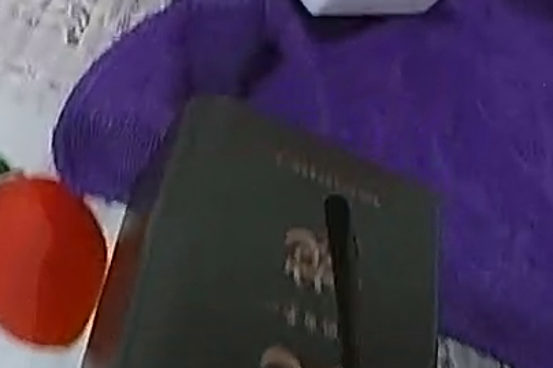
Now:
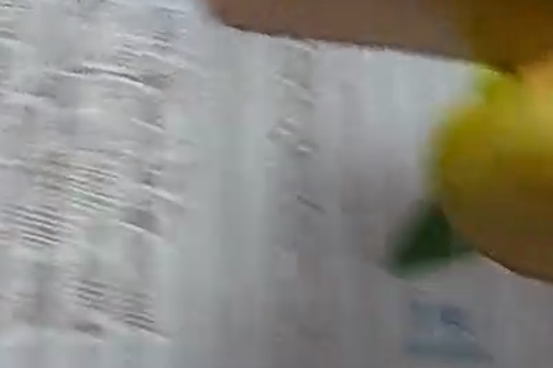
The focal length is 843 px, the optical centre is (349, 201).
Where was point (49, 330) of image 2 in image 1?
out of view
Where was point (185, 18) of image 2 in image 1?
out of view
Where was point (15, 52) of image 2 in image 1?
out of view
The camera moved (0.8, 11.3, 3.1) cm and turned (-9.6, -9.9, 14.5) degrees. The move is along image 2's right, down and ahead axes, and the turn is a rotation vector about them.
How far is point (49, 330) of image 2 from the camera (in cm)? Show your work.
Match in image 1: out of view, so can't triangulate
Estimated depth: about 13.3 cm
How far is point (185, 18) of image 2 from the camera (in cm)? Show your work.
Match in image 1: out of view, so can't triangulate
Estimated depth: about 17.2 cm
